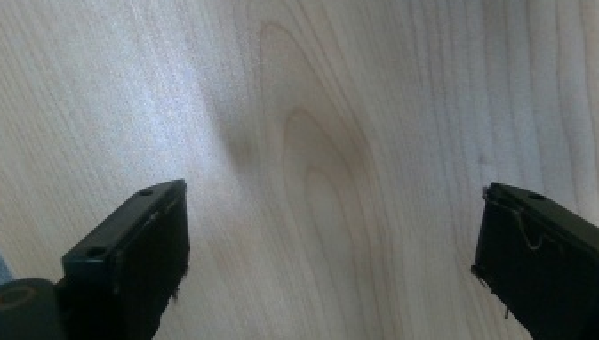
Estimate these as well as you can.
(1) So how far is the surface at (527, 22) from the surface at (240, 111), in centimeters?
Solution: 10.0
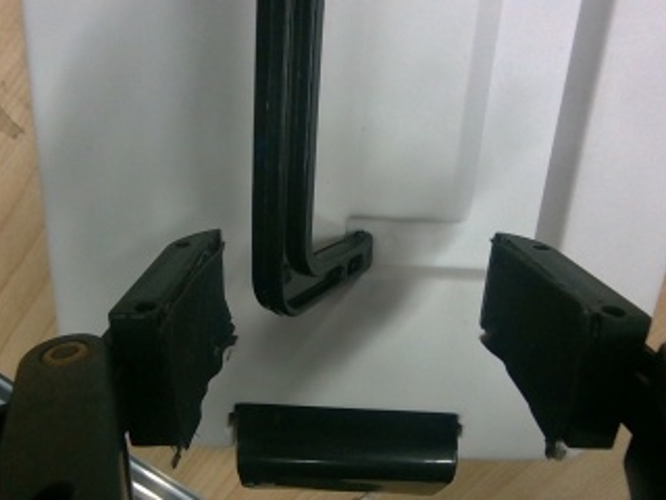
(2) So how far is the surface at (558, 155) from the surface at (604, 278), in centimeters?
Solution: 3.8
